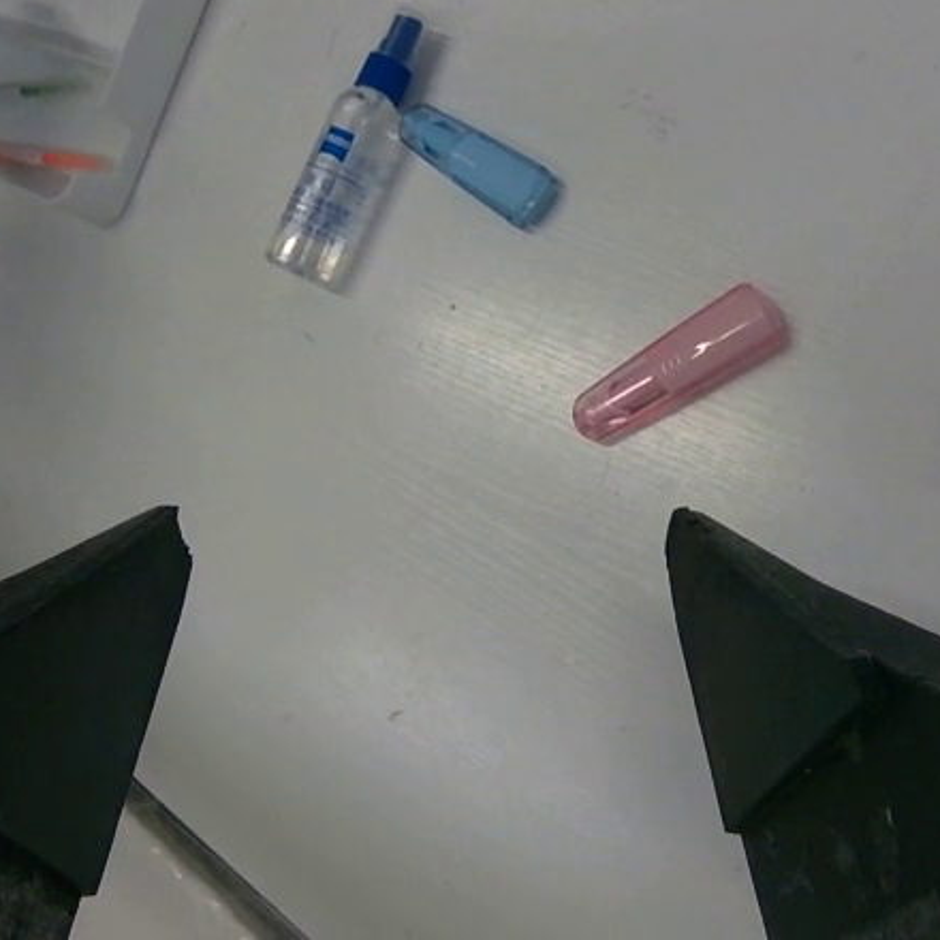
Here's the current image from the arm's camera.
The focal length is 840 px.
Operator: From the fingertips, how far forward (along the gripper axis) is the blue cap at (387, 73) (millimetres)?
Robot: 279
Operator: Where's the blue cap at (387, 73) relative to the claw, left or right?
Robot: left
